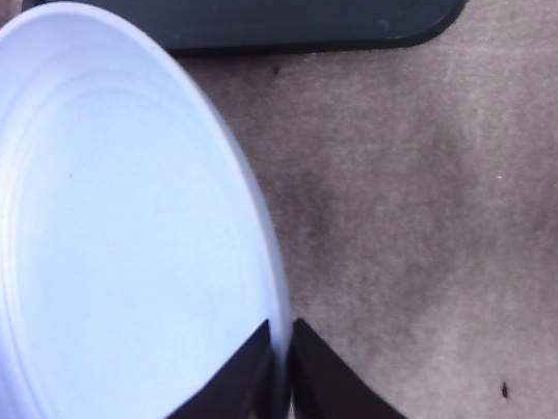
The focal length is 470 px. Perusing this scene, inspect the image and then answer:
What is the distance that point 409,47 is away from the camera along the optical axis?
197mm

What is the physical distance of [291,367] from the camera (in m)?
0.105

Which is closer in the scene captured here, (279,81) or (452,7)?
(452,7)

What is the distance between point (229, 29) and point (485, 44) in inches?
4.63

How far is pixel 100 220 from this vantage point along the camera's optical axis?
17.9cm

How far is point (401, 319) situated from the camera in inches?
7.31

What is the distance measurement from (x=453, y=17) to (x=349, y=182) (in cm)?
7.7

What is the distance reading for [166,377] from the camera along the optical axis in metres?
0.161

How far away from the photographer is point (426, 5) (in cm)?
19.0

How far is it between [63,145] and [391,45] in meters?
0.138

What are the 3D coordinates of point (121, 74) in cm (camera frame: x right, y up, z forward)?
(-5.0, 4.3, 15.1)

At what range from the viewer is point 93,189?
18.0cm

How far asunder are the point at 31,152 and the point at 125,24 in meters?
0.096

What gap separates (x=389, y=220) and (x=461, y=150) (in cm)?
3.9

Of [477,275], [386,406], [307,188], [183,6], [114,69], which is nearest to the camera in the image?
[386,406]

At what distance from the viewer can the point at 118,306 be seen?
17.7cm

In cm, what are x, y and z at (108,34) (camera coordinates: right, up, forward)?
(-5.1, 5.2, 14.4)

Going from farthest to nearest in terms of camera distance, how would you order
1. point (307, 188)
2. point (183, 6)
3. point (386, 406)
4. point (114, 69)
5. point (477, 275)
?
point (183, 6) > point (307, 188) > point (477, 275) > point (114, 69) > point (386, 406)

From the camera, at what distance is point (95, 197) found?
0.588ft

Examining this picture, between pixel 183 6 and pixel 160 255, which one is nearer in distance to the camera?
pixel 160 255

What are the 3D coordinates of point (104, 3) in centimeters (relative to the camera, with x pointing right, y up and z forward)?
(-10.1, 11.9, 27.7)

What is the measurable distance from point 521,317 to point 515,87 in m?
0.085

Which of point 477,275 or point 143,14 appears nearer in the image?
point 477,275
